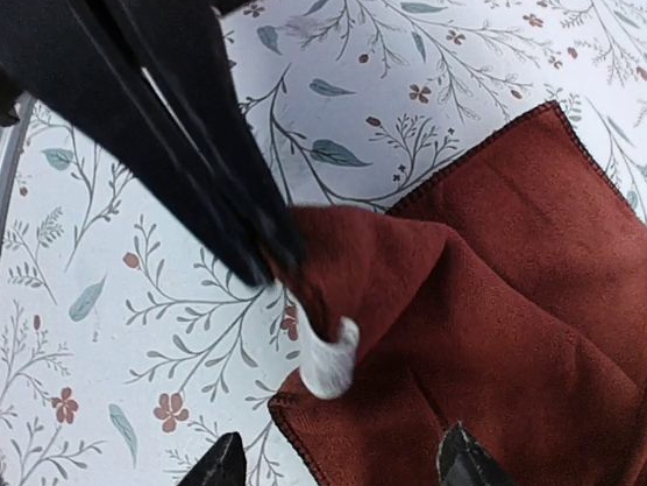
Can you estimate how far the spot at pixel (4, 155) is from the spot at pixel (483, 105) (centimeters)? Roughly 32.0 centimeters in a straight line.
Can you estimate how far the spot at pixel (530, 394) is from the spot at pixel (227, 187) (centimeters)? Roughly 16.3 centimeters in a straight line.
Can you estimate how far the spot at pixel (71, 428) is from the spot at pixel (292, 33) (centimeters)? Roughly 26.4 centimeters in a straight line.
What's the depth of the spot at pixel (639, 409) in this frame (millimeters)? The depth is 139 millimeters.
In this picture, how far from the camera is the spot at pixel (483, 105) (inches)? Estimated at 8.4 inches.
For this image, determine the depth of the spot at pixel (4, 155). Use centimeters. Somewhere near 21.2 centimeters.
